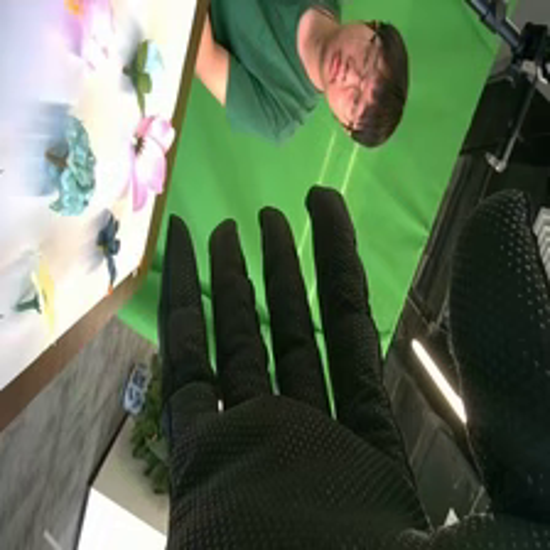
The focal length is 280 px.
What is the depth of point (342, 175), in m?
1.36
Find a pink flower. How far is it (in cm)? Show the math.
Pixel: (153, 136)
Opposite edges: (134, 161), (165, 168)
Span in the image = √((165 − 134)² + (168 − 161)²) = 32 px
Physical span ≈ 3.7 cm
Distance = focal length × physical span ÷ span in the image = 280 × 3.7 ÷ 32 = 32.4 cm
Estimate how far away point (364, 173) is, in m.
1.37
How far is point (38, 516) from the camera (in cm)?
163.6
